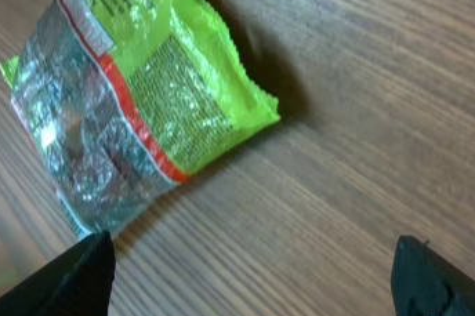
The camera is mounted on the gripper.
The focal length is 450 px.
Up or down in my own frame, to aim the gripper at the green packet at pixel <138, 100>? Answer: Down.
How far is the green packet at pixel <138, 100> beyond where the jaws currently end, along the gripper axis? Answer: About 0.131 metres.
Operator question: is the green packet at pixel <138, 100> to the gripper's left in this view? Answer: yes
